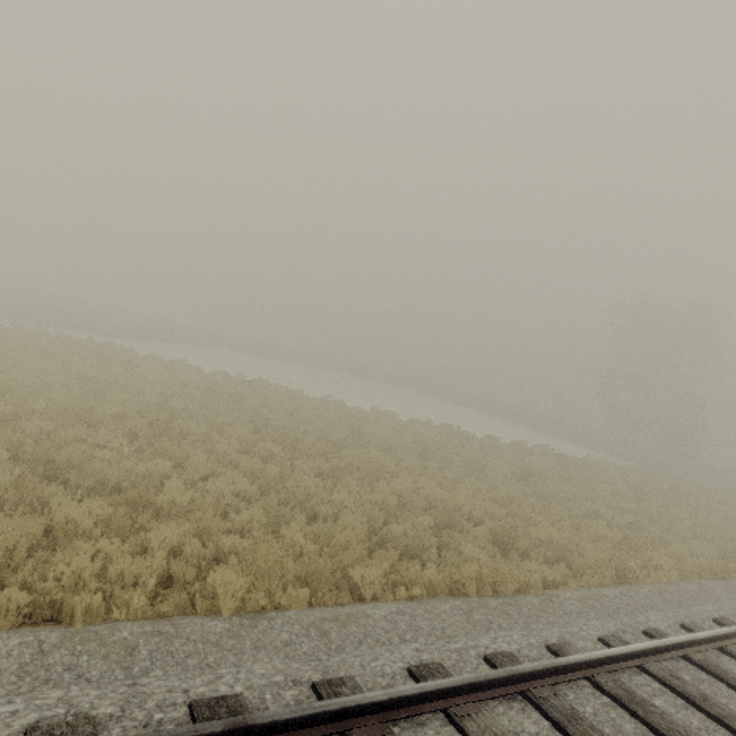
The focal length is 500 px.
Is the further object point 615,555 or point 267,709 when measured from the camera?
point 615,555

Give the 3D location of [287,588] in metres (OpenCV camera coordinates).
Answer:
(-1.07, 2.87, 6.92)

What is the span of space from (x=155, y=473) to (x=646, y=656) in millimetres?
7921

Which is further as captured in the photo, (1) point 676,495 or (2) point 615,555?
(1) point 676,495

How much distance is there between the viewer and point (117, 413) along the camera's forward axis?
41.6 ft

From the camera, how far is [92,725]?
12.0ft

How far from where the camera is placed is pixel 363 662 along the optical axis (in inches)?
208

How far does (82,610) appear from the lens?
511cm

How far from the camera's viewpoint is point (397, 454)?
16754 mm

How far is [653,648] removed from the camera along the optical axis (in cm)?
681

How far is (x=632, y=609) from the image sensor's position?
8918 millimetres

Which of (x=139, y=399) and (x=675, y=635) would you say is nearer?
(x=675, y=635)

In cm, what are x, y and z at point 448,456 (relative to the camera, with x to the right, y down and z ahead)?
(292, 317, 1902)

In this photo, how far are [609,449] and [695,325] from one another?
573 inches

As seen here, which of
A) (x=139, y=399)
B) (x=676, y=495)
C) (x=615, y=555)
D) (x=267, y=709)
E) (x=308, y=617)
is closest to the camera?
(x=267, y=709)

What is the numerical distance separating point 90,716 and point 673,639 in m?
7.02

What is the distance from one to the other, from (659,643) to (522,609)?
171cm

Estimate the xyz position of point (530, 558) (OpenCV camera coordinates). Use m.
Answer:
(3.33, 3.88, 10.94)

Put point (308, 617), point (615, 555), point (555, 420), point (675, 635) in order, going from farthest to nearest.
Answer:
point (555, 420)
point (615, 555)
point (675, 635)
point (308, 617)

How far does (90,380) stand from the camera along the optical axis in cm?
1534
